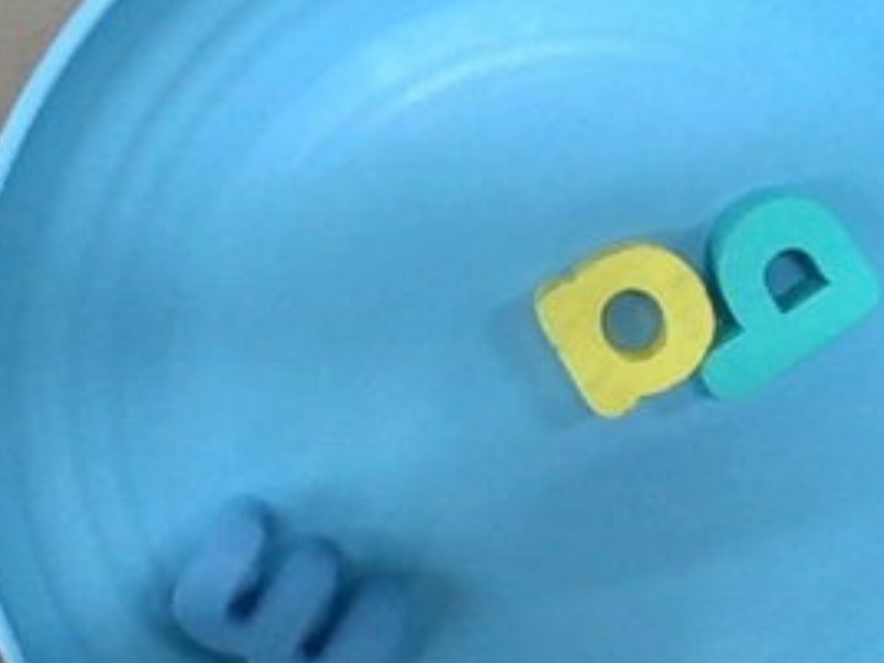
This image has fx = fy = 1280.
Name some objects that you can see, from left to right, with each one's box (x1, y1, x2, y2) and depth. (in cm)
1. yellow letter: [534, 241, 716, 416], 20.2 cm
2. green letter: [703, 195, 881, 399], 20.2 cm

